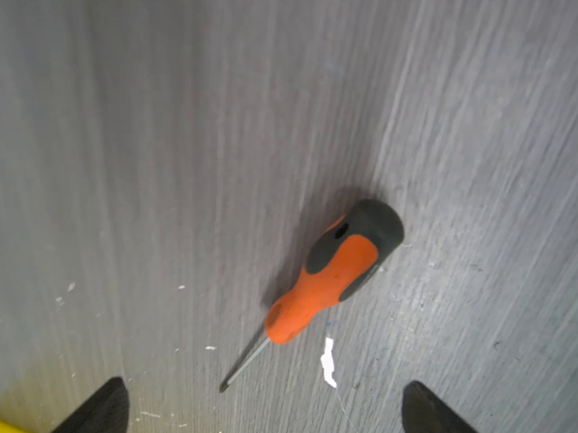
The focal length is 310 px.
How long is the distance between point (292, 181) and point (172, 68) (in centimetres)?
6.7

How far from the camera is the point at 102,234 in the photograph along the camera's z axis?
0.553ft

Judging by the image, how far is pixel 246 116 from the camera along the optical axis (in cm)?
12.9

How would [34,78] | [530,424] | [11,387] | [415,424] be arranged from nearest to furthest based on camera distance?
1. [415,424]
2. [34,78]
3. [530,424]
4. [11,387]

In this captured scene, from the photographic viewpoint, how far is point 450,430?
0.237 feet

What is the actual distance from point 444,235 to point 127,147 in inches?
5.87

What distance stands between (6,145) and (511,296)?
0.849 ft

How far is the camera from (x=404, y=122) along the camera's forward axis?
0.119m

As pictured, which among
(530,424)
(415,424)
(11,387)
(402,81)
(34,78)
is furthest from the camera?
(11,387)

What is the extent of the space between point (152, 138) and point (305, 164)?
0.237 ft

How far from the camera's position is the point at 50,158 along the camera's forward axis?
0.506ft

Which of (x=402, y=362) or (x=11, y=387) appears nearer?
(x=402, y=362)

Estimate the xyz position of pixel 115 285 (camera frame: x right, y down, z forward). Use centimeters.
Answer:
(-10.7, 4.0, 18.4)

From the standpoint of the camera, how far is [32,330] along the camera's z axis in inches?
8.62

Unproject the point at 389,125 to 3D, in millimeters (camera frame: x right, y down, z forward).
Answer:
(38, -33, 121)

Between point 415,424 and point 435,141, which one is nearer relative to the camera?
point 415,424

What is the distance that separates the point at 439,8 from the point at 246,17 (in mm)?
66

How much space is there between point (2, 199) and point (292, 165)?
0.573 feet

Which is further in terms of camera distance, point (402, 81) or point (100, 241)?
point (100, 241)

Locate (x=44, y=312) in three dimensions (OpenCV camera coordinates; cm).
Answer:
(-17.3, 6.3, 20.7)

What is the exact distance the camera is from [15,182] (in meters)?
0.165

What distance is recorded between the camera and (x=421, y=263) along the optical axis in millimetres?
142

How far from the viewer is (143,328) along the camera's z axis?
194 mm
